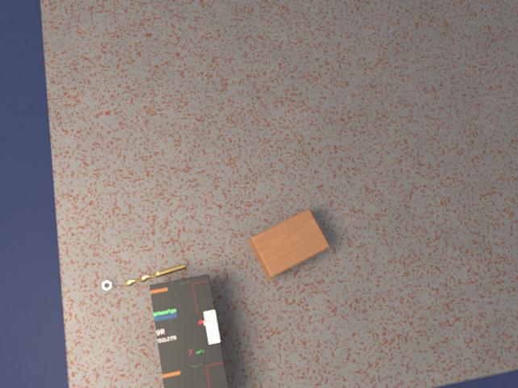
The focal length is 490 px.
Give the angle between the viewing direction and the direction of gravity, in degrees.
17
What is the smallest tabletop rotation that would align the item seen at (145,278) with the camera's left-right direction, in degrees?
18
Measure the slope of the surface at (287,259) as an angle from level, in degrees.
0
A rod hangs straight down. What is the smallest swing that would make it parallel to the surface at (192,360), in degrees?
90
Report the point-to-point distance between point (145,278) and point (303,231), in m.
0.190
